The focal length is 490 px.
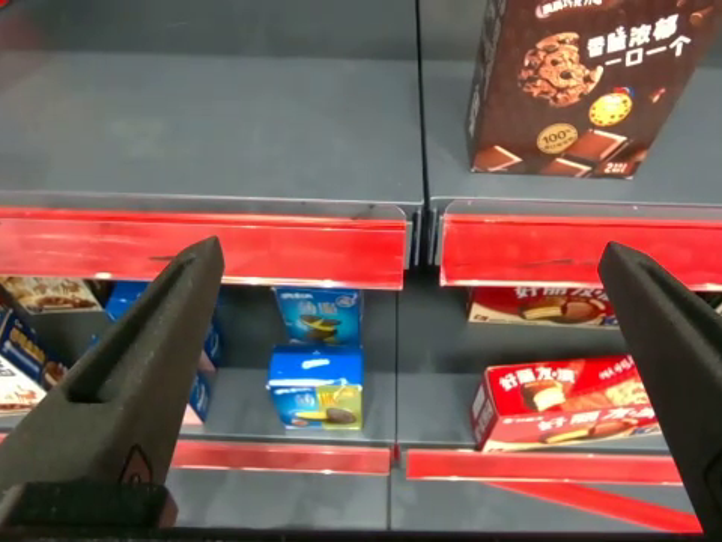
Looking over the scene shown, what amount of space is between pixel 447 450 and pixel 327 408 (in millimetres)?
163

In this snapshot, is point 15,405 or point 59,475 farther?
point 15,405

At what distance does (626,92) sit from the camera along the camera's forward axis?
22.5 cm

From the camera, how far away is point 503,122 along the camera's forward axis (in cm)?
24.4

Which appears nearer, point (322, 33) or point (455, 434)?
point (322, 33)

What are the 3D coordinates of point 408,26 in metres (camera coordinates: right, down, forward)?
(0.037, -0.188, 0.375)

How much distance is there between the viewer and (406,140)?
296 mm

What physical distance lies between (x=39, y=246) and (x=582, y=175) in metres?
0.307

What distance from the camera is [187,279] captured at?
4.04 inches

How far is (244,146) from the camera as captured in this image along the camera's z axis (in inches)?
11.75

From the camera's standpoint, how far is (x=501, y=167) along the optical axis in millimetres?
268

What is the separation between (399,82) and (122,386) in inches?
11.76

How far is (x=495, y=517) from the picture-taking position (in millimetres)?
809

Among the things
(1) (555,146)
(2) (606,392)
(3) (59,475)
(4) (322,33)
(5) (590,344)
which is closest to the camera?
(3) (59,475)

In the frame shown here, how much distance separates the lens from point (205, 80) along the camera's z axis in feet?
1.119

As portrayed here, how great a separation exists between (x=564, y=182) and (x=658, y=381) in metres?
0.190

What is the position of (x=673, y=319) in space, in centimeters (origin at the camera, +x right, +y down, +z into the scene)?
(6.1, 1.0, 9.3)

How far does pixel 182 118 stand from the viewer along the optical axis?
0.317m

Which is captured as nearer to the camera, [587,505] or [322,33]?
[322,33]

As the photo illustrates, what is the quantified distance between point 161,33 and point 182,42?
0.023 metres

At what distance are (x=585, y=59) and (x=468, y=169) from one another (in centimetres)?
8.2

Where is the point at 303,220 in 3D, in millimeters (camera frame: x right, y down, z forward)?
(-31, -27, 269)

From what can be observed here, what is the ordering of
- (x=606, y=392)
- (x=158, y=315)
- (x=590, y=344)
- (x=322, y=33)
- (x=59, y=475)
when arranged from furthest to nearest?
(x=590, y=344), (x=606, y=392), (x=322, y=33), (x=158, y=315), (x=59, y=475)
